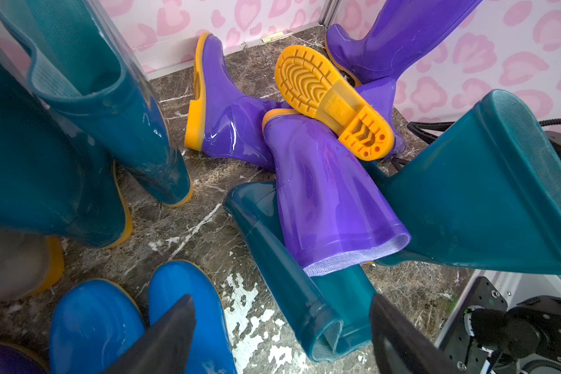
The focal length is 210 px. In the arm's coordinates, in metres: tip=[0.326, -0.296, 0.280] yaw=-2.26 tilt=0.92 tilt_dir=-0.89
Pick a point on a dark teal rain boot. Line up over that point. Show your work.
Dark teal rain boot: at (112, 101)
Spot straight below the gripper: (237, 292)
Gap right in the image ≈ -0.097 m
Gap up in the image ≈ 0.097 m
Image right, in the arm's axes = (cos(yaw), sin(yaw)) = (cos(-2.26), sin(-2.26)) = (-0.636, -0.772)
Image up, in the arm's axes = (-sin(yaw), cos(yaw)) = (0.772, -0.636)
Move = gap right × image right + gap up × image up = -0.097 × (-0.636, -0.772) + 0.097 × (0.772, -0.636) = (0.137, 0.013) m
Target = tip + move = (0.326, -0.296) + (0.137, 0.013) = (0.463, -0.283) m
Length of the move = √(0.137² + 0.013²) = 0.138 m
Lined up to begin with (within 0.02 m)? 0.138 ≥ 0.02, so no
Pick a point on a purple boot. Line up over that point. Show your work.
Purple boot: at (343, 229)
Spot straight below the gripper: (237, 292)
Gap right in the image ≈ 0.109 m
Gap up in the image ≈ 0.067 m
Image right, in the arm's axes = (cos(yaw), sin(yaw)) = (cos(-2.26), sin(-2.26)) = (-0.636, -0.772)
Image up, in the arm's axes = (-sin(yaw), cos(yaw)) = (0.772, -0.636)
Move = gap right × image right + gap up × image up = 0.109 × (-0.636, -0.772) + 0.067 × (0.772, -0.636) = (-0.018, -0.127) m
Target = tip + move = (0.326, -0.296) + (-0.018, -0.127) = (0.308, -0.423) m
Length of the move = √((-0.018)² + (-0.127)²) = 0.128 m
Lined up to begin with (within 0.02 m)? 0.128 ≥ 0.02, so no
